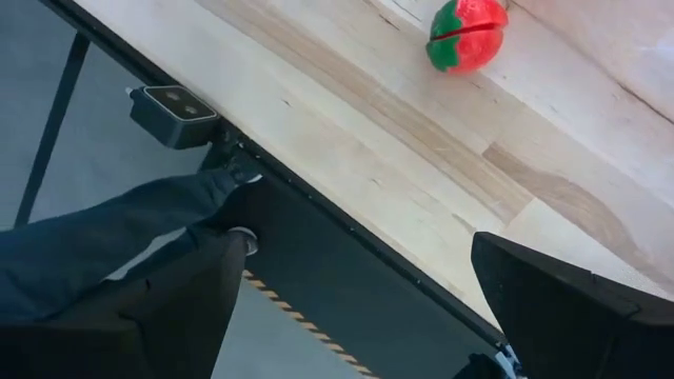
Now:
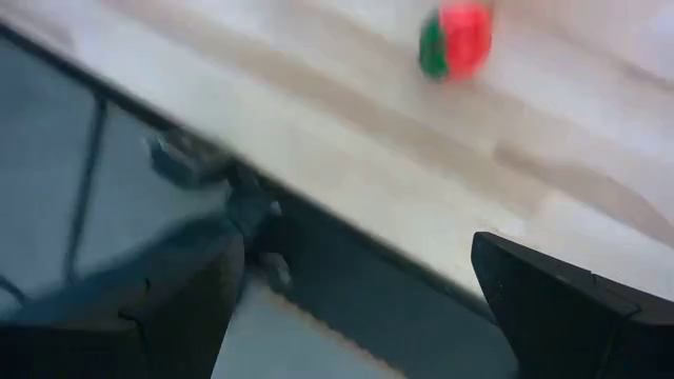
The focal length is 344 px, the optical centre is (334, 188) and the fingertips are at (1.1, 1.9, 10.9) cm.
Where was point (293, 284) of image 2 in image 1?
[257, 258]
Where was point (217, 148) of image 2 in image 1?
[204, 107]
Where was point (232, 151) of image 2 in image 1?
[219, 112]
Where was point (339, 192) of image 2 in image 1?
[325, 170]
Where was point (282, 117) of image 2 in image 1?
[278, 86]
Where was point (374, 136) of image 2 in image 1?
[370, 118]
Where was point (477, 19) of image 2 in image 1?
[494, 14]
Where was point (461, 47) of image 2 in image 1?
[472, 41]
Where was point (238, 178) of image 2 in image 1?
[222, 141]
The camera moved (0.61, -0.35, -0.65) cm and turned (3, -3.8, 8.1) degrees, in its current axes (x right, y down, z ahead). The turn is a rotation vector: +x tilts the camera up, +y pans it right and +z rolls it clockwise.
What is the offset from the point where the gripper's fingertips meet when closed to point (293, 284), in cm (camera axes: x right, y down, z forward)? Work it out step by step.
In image 1: (257, 258)
Lens distortion: small
With the camera's turn undone = (257, 258) rotated by (-3, 3.8, -8.1) degrees = (292, 285)
Parallax in x = 292 - 293 = -1 px, too small to triangulate
Depth: about 31.2 cm
Right of the camera = (x - centre x) * depth / focal length = (293 - 334) * 31.2 / 344 = -3.7 cm
Down from the camera = (y - centre y) * depth / focal length = (284 - 188) * 31.2 / 344 = 8.7 cm
Offset = (right, down, depth) - fingertips = (-3.7, 8.7, 31.2) - (1.1, 1.9, 10.9) = (-4.8, 6.8, 20.3) cm
If I closed now, would that point be between the fingertips? no
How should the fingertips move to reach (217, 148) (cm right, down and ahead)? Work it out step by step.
In image 1: (204, 107)
Lens distortion: small
With the camera's turn undone = (204, 107) rotated by (-3, 3.8, -8.1) degrees = (222, 144)
Parallax in x = 222 - 217 = 5 px, too small to triangulate
Depth: about 29.2 cm
Right of the camera = (x - centre x) * depth / focal length = (217 - 334) * 29.2 / 344 = -9.9 cm
Down from the camera = (y - centre y) * depth / focal length = (148 - 188) * 29.2 / 344 = -3.4 cm
Offset = (right, down, depth) - fingertips = (-9.9, -3.4, 29.2) - (1.1, 1.9, 10.9) = (-11.0, -5.3, 18.3) cm
If I closed now, would that point be between the fingertips? no
